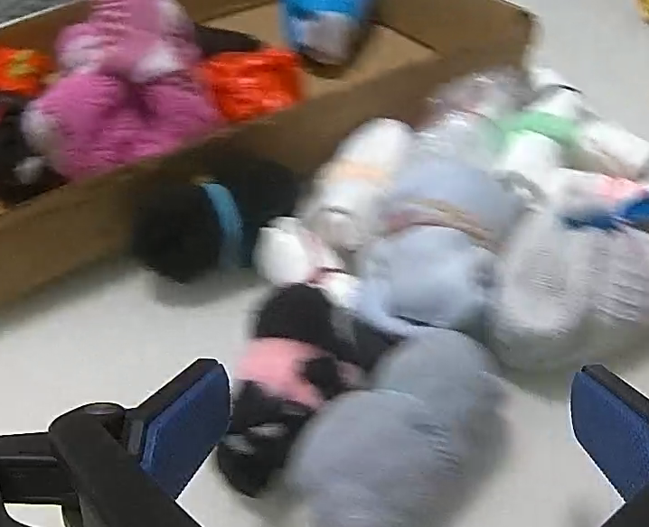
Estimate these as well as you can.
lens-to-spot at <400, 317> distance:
211 mm
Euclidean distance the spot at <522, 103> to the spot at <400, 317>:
152 mm
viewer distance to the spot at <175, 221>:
251 mm
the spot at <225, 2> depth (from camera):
470 mm
